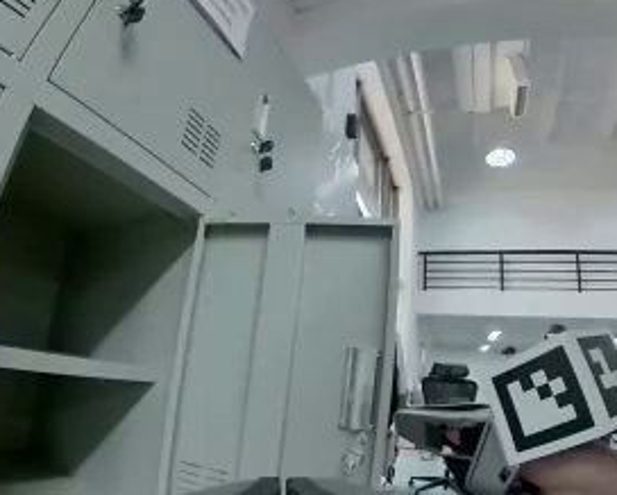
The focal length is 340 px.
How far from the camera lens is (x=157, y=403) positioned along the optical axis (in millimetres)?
388

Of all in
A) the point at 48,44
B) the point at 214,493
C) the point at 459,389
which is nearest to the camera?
the point at 214,493

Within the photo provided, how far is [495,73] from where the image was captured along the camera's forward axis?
4.46 meters

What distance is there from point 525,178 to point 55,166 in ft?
24.23

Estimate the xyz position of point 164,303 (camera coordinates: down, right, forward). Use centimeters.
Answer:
(7.3, -19.9, 44.4)

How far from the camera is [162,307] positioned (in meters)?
0.44

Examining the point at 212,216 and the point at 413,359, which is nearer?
the point at 212,216

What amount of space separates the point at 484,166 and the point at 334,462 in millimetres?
7090

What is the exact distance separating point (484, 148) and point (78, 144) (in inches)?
265.08

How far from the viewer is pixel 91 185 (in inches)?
14.86

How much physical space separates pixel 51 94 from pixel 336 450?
45.3 cm

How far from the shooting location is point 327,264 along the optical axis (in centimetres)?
40.6

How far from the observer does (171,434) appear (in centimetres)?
34.2

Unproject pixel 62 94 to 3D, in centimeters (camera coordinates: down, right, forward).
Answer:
(-15.3, -22.3, 27.1)

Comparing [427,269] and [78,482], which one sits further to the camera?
[427,269]

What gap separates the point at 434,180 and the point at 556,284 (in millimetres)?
2998

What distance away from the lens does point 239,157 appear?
1.762ft

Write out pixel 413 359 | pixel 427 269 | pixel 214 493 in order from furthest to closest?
pixel 427 269
pixel 413 359
pixel 214 493

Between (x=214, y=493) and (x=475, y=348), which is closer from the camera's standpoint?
(x=214, y=493)

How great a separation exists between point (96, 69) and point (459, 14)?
61.47 inches

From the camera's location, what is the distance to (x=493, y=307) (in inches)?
234.14

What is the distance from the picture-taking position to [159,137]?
38.5 cm

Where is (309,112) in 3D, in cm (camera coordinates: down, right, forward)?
(-32.5, 0.6, 82.3)
